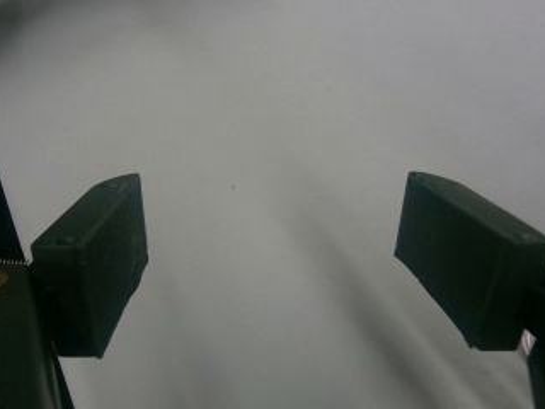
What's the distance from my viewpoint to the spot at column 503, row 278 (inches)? From the viewpoint of this photo, the spot at column 503, row 278 is 3in away.
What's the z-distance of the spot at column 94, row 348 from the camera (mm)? Along the camera's viewing axis, the spot at column 94, row 348 is 71mm out.
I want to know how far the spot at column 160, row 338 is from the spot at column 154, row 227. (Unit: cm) The straight-line distance between the spot at column 160, row 338 and the spot at column 154, row 227 is 5cm.
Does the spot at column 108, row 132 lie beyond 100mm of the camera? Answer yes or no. Yes.
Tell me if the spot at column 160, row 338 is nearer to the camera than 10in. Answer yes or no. Yes.
